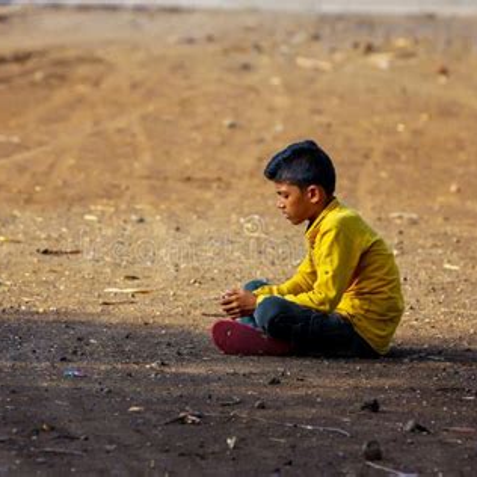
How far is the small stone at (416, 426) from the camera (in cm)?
1250.8
